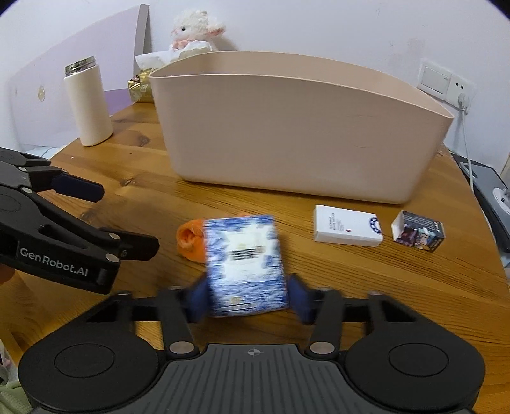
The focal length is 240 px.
Can the hand, opened 7.2 cm, get around the blue-and-white patterned pack at [245, 264]? (Y/N)
Y
whats closer to the camera the blue-and-white patterned pack at [245, 264] or the small dark box at [418, 234]
the blue-and-white patterned pack
Estimate the true distance between the small orange cloth at [191, 239] and the white box at [347, 229].
12 cm
